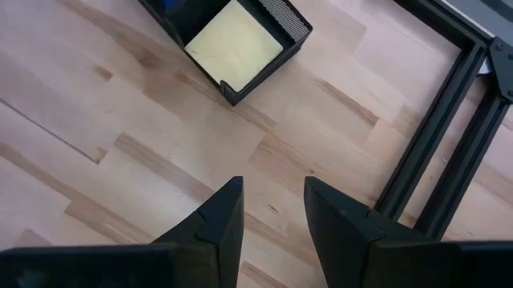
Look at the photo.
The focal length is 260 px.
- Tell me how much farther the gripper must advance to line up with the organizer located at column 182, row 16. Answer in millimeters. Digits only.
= 198
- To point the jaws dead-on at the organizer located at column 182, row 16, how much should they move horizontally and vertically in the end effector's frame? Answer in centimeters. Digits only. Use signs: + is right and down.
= [-8.6, -8.3]
